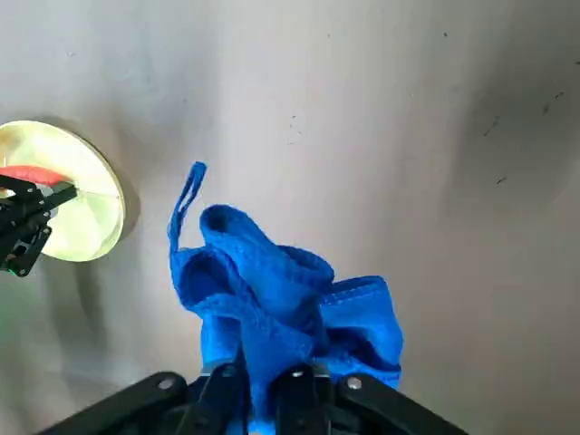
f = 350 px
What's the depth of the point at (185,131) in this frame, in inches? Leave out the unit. 15.2
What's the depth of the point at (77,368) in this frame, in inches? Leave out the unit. 23.6
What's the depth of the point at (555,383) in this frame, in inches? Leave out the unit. 18.6
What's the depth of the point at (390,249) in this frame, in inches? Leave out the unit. 16.3
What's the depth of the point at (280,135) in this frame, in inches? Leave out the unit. 14.7
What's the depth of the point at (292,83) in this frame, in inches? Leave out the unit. 13.7
